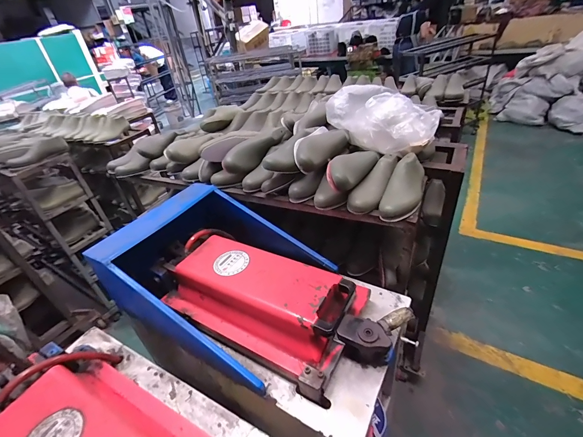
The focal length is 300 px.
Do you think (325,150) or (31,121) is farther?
(31,121)

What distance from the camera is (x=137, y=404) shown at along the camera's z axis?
61.6cm

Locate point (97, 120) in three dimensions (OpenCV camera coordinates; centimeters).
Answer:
(-117.8, -59.7, 182.0)

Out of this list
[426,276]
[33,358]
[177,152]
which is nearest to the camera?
[33,358]

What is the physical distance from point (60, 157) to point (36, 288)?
702 mm

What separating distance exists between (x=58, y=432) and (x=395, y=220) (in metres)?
0.79

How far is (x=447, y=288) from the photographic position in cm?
202.9

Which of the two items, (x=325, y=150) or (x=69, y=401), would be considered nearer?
(x=69, y=401)

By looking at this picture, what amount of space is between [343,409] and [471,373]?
122.6cm

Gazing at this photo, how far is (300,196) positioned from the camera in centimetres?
89.5

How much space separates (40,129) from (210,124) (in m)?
1.33

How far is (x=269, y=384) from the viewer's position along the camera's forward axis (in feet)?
2.18

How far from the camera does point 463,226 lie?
2.50 m

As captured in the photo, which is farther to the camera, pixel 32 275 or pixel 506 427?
pixel 32 275

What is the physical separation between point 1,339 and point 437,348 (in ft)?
6.55

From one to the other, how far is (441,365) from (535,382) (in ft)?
1.38

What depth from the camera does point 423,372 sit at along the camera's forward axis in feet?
4.62

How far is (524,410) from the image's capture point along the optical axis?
4.372ft

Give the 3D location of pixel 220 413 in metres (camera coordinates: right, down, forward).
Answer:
(-0.148, 0.407, 0.625)

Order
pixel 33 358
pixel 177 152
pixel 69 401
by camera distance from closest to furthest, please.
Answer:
pixel 69 401, pixel 33 358, pixel 177 152

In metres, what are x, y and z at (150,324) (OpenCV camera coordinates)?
(-0.376, 0.285, 0.801)

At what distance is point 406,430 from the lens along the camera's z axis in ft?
4.12

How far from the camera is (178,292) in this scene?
0.84 m
